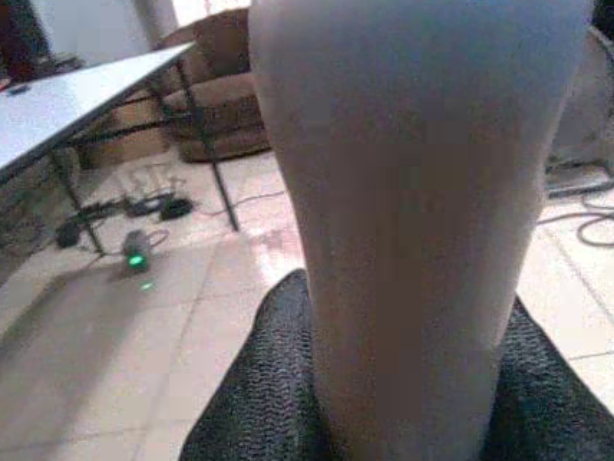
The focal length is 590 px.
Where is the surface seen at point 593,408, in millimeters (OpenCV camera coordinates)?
(32, 20, 63)

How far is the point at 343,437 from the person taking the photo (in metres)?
0.059

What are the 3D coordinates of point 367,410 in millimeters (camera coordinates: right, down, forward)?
(6, 18, 57)

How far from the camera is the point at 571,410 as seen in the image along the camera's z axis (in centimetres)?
6.0

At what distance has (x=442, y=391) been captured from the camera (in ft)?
0.180

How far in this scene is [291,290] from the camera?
75 mm

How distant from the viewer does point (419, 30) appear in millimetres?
55

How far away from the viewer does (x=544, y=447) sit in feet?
0.191

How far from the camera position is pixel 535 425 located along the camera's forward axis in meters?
0.060

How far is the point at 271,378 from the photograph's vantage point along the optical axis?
0.063 metres

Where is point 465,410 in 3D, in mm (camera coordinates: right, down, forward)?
(16, 18, 57)

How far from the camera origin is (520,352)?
0.215ft
